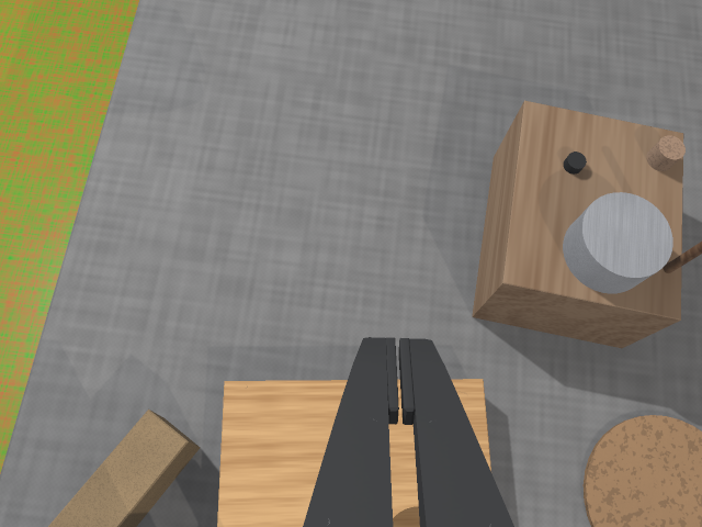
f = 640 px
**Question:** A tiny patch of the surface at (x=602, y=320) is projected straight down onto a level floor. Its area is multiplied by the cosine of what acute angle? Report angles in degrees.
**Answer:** 90 degrees

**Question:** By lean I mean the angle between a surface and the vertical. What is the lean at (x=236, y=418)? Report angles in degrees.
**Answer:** 90 degrees

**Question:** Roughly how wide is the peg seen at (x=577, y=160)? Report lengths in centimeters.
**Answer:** 1 centimeter

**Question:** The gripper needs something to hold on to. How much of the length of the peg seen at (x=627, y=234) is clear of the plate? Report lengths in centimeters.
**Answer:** 3 centimeters

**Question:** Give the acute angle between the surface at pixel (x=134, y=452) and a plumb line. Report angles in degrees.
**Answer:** 90 degrees

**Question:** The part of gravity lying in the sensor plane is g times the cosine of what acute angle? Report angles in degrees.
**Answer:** 70 degrees

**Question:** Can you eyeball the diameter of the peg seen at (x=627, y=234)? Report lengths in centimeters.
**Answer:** 5 centimeters

